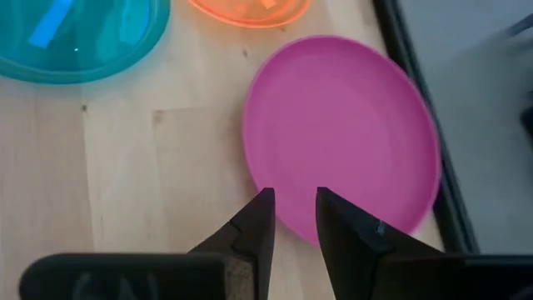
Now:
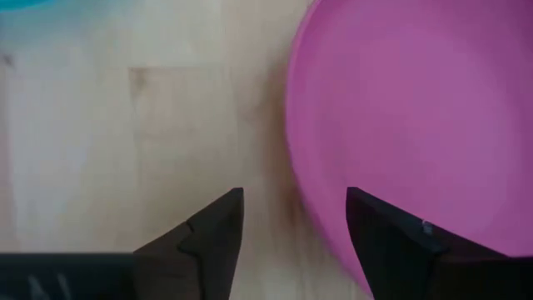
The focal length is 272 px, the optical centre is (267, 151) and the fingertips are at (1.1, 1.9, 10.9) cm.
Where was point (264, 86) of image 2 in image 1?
[229, 119]
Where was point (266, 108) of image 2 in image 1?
[230, 134]
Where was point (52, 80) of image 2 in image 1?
[108, 119]
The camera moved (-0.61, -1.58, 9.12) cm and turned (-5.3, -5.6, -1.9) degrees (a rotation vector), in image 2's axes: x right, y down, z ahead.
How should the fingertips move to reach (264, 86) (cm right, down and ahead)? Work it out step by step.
In image 1: (229, 119)
Lens distortion: small
Without the rotation = (229, 119) rotated by (5.3, 5.6, 1.9) degrees = (257, 93)
Parallax in x = 257 - 264 = -7 px, too small to triangulate
Estimated depth ~ 13.2 cm
Right of the camera = (x - centre x) * depth / focal length = (264 - 267) * 13.2 / 272 = -0.1 cm
Down from the camera = (y - centre y) * depth / focal length = (86 - 151) * 13.2 / 272 = -3.2 cm
From the fingertips = (right, down, depth) - fingertips = (-0.1, -3.2, 13.2) - (1.1, 1.9, 10.9) = (-1.2, -5.1, 2.3) cm
Between the fingers? no
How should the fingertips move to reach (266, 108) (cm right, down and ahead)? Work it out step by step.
In image 1: (230, 134)
Lens distortion: small
Without the rotation = (230, 134) rotated by (5.3, 5.6, 1.9) degrees = (258, 108)
Parallax in x = 258 - 266 = -8 px, too small to triangulate
Estimated depth ~ 13.1 cm
Right of the camera = (x - centre x) * depth / focal length = (266 - 267) * 13.1 / 272 = 0.0 cm
Down from the camera = (y - centre y) * depth / focal length = (108 - 151) * 13.1 / 272 = -2.1 cm
From the fingertips = (right, down, depth) - fingertips = (0.0, -2.1, 13.1) - (1.1, 1.9, 10.9) = (-1.1, -4.0, 2.2) cm
Between the fingers? no
